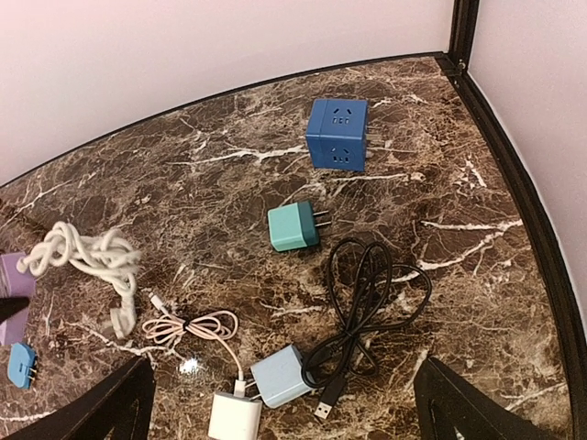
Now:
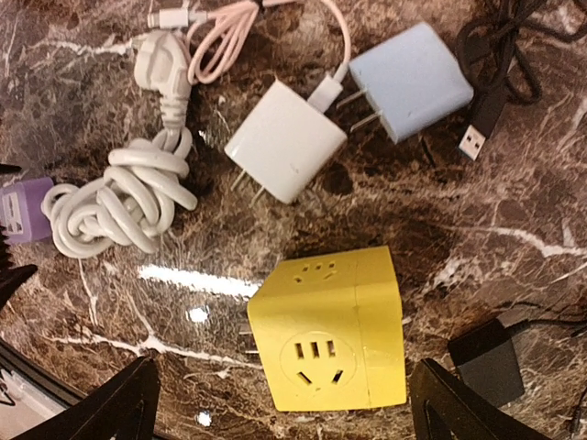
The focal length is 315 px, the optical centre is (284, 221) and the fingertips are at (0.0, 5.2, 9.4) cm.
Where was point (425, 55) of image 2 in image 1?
[285, 364]
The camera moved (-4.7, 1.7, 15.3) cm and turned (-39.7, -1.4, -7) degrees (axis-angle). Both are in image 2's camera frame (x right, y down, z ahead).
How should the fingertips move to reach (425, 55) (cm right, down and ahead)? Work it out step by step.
Same point in image 1: (285, 364)
Lens distortion: too large to triangulate
Estimated depth ≈ 11.3 cm
Right of the camera ≈ 6.0 cm
Down from the camera ≈ -7.1 cm
Offset = (right, down, depth) − fingertips = (6.0, -7.1, 11.3) − (0.0, 5.2, 9.4) = (6.0, -12.3, 1.9) cm
Would the fingertips close on that exact spot? no
